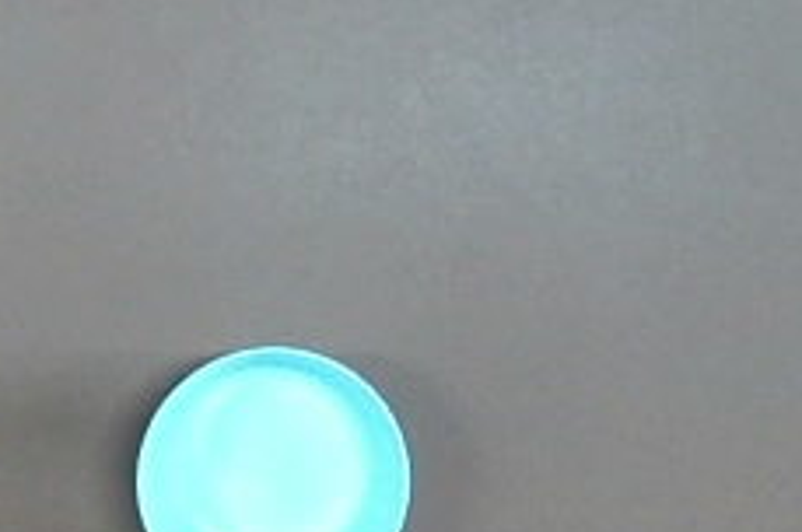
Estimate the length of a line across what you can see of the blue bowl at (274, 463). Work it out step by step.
Real size ≈ 12.2 cm
Opposite edges: (138, 481), (408, 481)
Size in pixels = 408 - 138 = 270 px
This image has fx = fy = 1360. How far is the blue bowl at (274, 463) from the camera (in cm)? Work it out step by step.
Depth = focal length · real size / size in pixels = 1360 · 12.2 / 270 = 61.5 cm
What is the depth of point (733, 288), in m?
0.619
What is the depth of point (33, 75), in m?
0.610
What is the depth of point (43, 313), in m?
0.628
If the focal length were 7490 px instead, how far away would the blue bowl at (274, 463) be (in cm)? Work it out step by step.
Depth = focal length · real size / size in pixels = 7490 · 12.2 / 270 = 338.4 cm
